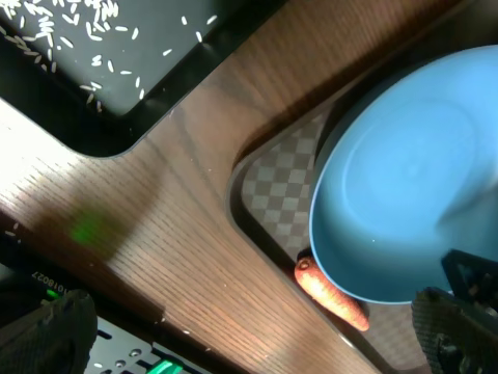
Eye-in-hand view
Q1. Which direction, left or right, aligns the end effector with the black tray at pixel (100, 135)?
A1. left

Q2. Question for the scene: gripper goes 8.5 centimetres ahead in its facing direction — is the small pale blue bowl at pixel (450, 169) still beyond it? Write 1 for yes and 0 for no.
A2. 1

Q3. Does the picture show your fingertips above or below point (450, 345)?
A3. above

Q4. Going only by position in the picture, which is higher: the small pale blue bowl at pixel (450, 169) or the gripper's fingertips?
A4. the small pale blue bowl at pixel (450, 169)

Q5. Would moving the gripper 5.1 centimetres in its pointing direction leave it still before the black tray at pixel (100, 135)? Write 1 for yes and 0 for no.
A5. 1

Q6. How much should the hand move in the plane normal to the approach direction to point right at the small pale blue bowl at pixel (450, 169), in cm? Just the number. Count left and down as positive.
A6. (-16.3, 3.4)

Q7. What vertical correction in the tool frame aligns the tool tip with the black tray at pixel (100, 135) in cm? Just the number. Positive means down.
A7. -1.3

